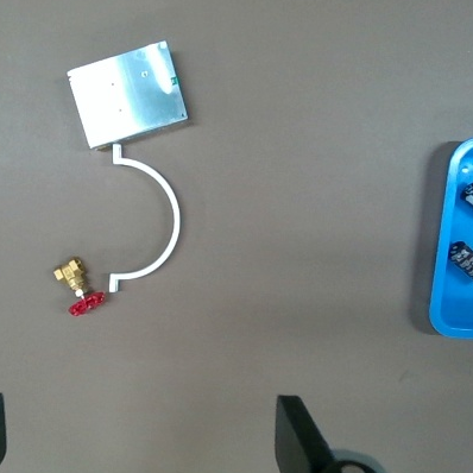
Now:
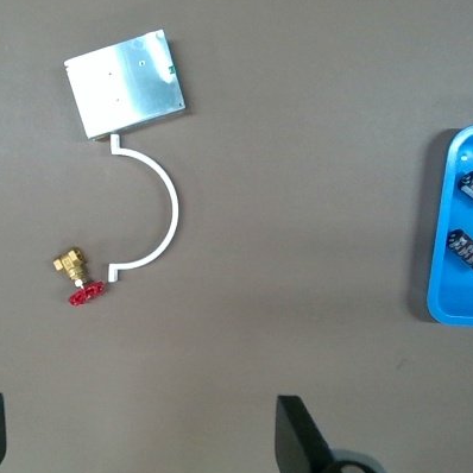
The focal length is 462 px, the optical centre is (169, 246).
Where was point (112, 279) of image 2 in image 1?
[112, 290]
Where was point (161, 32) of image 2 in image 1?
[163, 44]
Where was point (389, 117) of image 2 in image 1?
[390, 128]
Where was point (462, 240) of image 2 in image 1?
[464, 252]
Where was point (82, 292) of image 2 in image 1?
[83, 303]
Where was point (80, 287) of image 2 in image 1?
[80, 297]
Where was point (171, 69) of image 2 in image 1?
[174, 80]
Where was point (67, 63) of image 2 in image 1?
[70, 73]
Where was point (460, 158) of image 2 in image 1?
[461, 170]
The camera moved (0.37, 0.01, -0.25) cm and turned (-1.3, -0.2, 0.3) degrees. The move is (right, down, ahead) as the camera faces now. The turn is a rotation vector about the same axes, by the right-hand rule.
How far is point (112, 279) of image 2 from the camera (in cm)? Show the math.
Match in image 1: (112, 290)
Lens distortion: small
Corrected for the turn = (112, 290) rotated by (1.3, 0.2, -0.3) degrees = (114, 280)
Parallax in x = 114 - 112 = 2 px, too small to triangulate
Depth by eye ≈ 63.4 cm
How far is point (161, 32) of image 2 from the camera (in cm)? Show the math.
Match in image 1: (163, 44)
Lens distortion: small
Corrected for the turn = (163, 44) rotated by (1.3, 0.2, -0.3) degrees = (163, 31)
Parallax in x = 163 - 161 = 2 px, too small to triangulate
Depth by eye ≈ 56.0 cm
